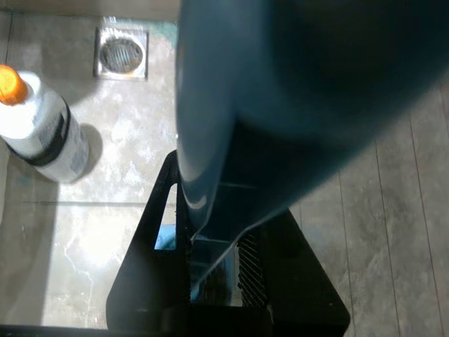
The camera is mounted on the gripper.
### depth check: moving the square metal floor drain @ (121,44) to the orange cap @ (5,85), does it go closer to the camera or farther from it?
closer

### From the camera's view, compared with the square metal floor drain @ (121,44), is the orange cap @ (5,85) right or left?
left

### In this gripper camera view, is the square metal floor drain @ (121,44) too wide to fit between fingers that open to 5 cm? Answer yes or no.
yes

